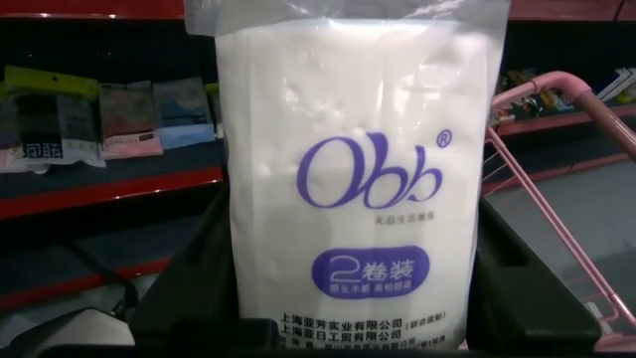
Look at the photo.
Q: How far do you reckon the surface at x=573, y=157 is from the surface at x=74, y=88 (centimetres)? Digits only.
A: 217.1
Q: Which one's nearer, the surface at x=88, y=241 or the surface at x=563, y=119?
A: surface at x=88, y=241
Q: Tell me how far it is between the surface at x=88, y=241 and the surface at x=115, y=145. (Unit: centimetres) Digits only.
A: 49.7
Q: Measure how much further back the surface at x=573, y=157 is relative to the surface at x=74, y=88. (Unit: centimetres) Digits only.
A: 99.3
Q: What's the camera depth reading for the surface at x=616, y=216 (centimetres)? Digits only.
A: 178.9
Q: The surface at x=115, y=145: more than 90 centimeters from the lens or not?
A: nope
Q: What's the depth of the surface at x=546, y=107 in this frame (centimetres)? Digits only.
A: 119.4
